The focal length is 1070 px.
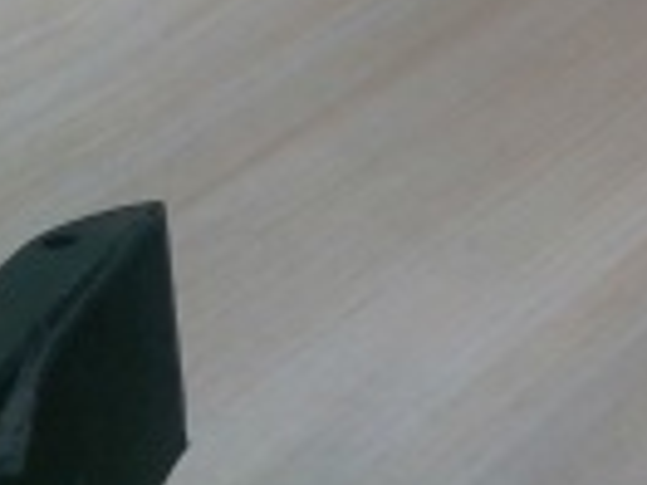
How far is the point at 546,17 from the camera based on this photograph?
0.575 feet

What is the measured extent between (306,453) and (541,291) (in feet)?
0.13

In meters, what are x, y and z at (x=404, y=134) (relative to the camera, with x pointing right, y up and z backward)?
(0.013, 0.016, -0.162)

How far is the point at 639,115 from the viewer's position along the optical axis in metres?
0.16

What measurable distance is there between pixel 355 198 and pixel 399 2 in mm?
40

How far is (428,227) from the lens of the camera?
6.03 inches

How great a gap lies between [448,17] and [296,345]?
0.06m

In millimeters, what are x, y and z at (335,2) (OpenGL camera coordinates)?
(2, 40, -176)

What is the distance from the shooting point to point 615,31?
0.570ft

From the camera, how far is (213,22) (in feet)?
0.57

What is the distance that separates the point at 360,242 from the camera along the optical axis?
15.2 centimetres

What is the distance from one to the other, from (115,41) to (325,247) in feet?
0.16

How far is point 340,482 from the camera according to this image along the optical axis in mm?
134

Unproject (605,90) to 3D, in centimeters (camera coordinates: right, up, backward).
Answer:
(4.6, 2.5, -16.7)

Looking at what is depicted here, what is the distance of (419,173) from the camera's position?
0.16m

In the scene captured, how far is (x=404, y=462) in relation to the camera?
135mm
